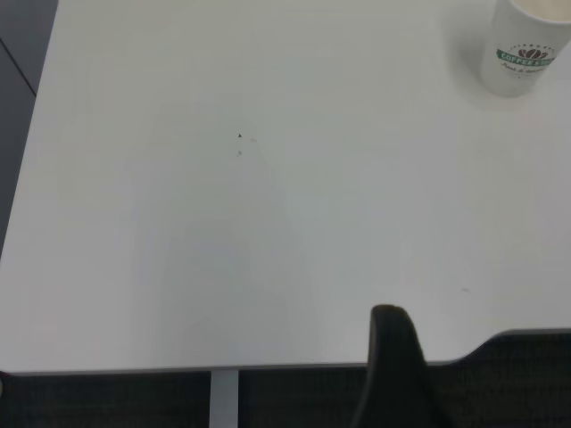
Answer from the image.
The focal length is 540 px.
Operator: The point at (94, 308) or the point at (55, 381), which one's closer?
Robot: The point at (94, 308).
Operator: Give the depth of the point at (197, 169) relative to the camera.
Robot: About 55.7 cm.
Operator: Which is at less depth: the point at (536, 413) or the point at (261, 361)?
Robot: The point at (261, 361).
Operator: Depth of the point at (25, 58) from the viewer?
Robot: About 85.2 cm.
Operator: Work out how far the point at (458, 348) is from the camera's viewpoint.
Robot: About 47.3 cm.
